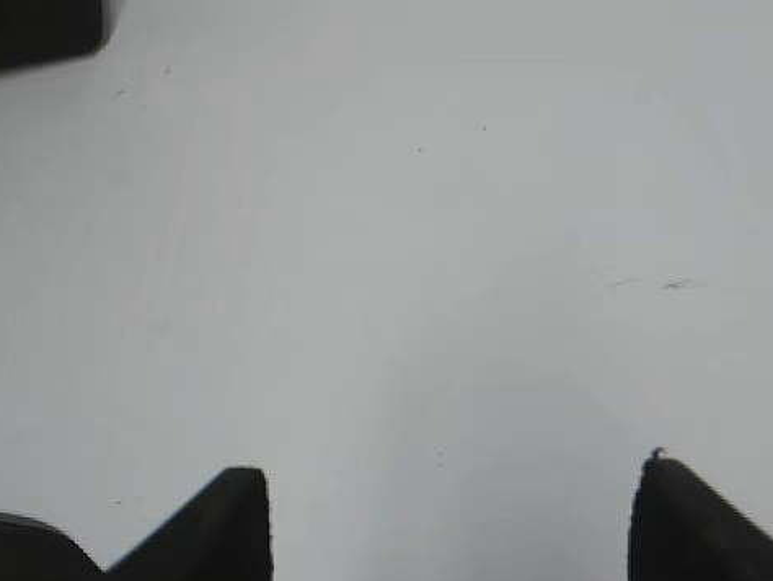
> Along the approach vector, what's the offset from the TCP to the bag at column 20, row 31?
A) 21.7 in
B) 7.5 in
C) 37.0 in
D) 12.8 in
D
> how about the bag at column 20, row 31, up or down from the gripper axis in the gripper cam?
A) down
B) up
B
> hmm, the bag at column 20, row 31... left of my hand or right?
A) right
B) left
B
